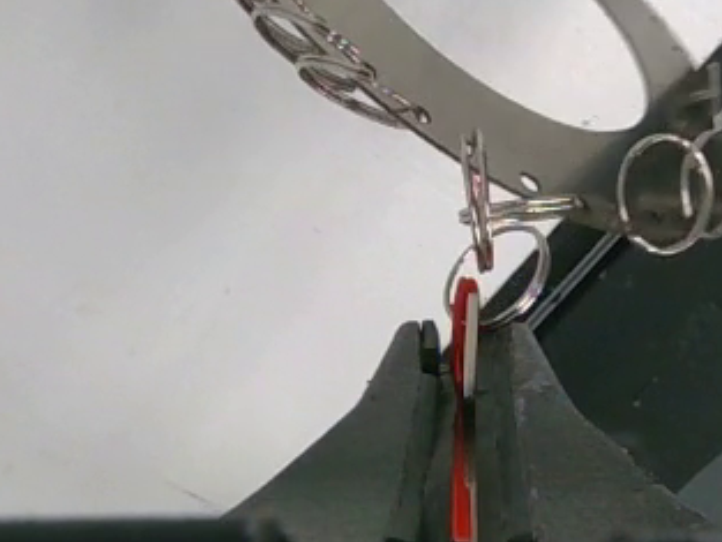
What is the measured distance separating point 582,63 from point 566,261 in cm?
9.4

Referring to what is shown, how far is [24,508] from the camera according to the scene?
48.2 centimetres

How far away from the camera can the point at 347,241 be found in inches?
16.39

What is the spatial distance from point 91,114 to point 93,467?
173 millimetres

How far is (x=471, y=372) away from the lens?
0.116 m

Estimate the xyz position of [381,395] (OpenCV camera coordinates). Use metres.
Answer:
(0.003, 0.013, 0.110)

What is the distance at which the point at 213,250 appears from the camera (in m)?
0.415

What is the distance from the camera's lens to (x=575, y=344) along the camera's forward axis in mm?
455

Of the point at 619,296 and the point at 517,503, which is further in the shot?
the point at 619,296

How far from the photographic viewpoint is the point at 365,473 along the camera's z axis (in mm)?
88

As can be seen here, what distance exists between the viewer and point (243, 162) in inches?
15.55

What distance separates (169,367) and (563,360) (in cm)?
17.5

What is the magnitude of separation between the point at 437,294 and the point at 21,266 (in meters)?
0.167

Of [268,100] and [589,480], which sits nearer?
[589,480]

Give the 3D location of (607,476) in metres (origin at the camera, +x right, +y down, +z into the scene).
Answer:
(0.021, 0.018, 0.085)

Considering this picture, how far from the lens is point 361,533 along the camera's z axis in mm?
73

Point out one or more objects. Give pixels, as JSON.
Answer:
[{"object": "red key", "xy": [462, 314]}]

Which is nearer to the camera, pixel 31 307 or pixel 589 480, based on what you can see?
pixel 589 480
